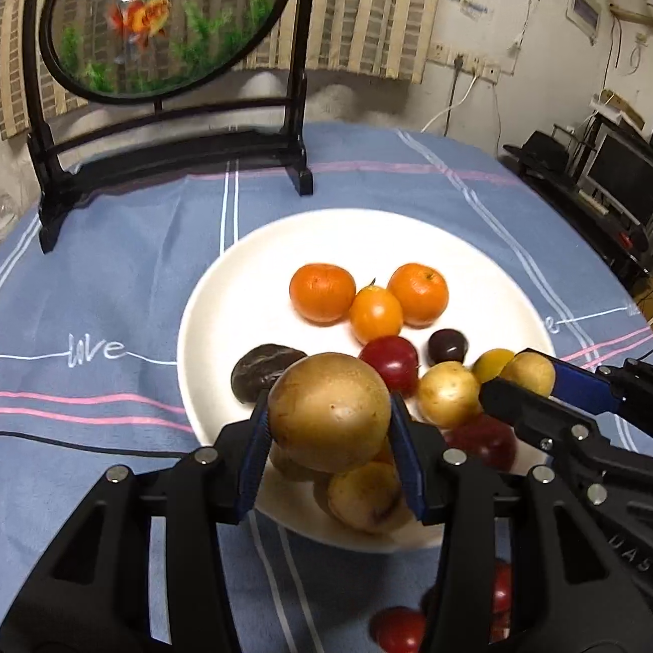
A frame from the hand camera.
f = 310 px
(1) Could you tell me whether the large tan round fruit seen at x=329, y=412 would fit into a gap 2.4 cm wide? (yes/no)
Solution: no
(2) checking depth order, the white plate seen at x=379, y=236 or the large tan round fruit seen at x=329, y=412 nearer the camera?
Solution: the large tan round fruit
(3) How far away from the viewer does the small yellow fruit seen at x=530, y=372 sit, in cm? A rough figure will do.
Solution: about 11 cm
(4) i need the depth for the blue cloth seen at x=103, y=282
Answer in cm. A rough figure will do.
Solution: about 22 cm
